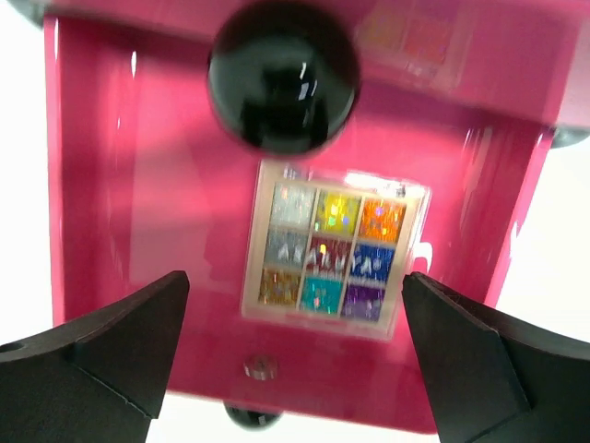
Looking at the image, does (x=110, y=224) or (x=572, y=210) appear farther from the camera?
(x=572, y=210)

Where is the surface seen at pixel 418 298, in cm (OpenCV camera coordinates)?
(4.2, 2.6, 13.1)

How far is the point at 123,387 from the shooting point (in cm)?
9.4

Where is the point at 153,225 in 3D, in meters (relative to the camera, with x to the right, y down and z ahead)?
(-0.066, 0.000, 0.160)

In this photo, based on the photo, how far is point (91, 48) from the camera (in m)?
0.130

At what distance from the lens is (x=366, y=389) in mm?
157

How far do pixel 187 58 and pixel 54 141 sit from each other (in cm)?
5.9

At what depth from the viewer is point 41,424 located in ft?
0.214

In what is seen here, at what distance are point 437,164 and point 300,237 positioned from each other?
6.6 centimetres

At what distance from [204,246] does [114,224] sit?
0.130ft

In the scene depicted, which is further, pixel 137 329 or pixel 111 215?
pixel 111 215

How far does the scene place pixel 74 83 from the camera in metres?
0.127

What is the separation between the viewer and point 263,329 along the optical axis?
0.170 m

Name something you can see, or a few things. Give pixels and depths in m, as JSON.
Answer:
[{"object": "round black knob", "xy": [281, 74], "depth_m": 0.065}, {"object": "pink drawer", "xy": [139, 185], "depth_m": 0.156}, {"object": "glitter palette", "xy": [332, 254], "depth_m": 0.160}]

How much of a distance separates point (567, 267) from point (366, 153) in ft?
0.426

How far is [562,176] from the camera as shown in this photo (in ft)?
0.588

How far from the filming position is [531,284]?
0.628 ft
